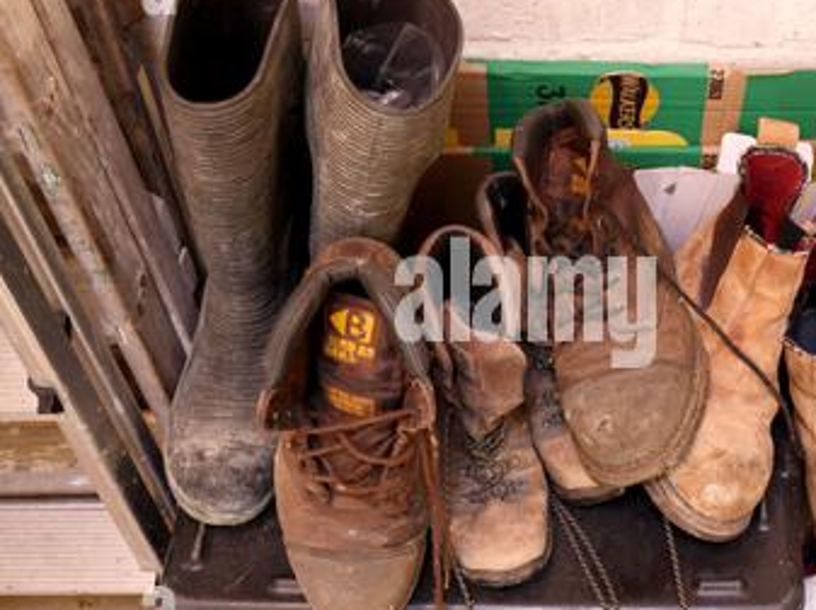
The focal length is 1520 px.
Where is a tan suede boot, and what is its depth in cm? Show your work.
Pixel: (754, 332)
Endpoints: (710, 541), (768, 148)
Apparent size = √((768 − 710)² + (541 − 148)²) = 397 px
Actual size ≈ 30.4 cm
Distance = focal length × actual size / apparent size = 1520 × 30.4 / 397 = 116.4 cm
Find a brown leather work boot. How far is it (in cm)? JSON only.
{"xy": [352, 439], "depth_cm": 111.3}
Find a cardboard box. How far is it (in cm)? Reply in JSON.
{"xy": [475, 165], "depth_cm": 132.1}
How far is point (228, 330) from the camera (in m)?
1.196
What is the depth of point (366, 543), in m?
1.112
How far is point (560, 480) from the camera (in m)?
1.183
